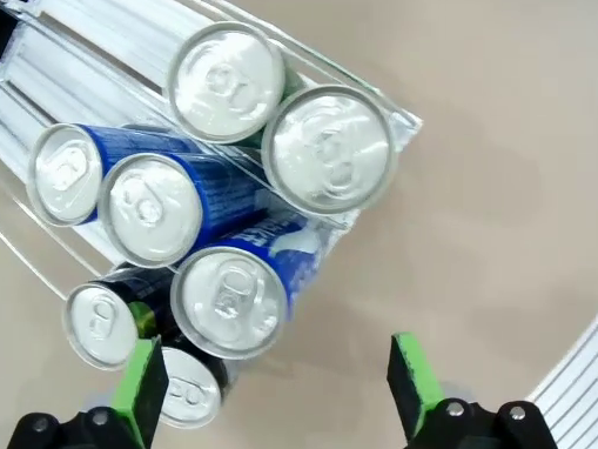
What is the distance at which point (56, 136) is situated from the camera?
18.6 cm

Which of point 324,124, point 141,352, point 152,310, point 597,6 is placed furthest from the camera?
point 597,6

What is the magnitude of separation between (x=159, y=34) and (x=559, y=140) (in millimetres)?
324

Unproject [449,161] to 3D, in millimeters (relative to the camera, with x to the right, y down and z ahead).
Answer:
(109, -45, 289)

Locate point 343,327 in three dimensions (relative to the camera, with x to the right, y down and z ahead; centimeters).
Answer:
(3.5, 8.0, 32.1)

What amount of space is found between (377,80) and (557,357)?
268mm

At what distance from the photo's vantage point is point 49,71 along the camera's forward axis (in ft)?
1.070

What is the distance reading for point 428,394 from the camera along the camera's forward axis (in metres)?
0.110

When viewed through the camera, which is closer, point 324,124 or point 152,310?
point 324,124

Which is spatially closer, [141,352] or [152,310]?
[141,352]

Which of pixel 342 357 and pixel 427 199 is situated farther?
pixel 342 357

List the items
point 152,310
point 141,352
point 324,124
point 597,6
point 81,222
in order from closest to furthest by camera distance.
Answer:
point 141,352, point 324,124, point 81,222, point 152,310, point 597,6

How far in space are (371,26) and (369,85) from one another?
0.147 ft

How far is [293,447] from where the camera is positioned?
13.63 inches

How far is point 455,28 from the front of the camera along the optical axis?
272 millimetres

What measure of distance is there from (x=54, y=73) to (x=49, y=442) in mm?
352

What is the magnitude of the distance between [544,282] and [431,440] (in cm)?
25.8

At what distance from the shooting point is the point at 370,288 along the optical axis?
313 millimetres

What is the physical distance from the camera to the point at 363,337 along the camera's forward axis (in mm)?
320

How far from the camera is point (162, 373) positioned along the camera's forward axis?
0.137 m

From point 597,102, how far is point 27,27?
51.4 centimetres

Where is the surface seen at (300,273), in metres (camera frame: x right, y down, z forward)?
(0.001, 0.025, 0.217)

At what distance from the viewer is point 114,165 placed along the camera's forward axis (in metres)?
0.191
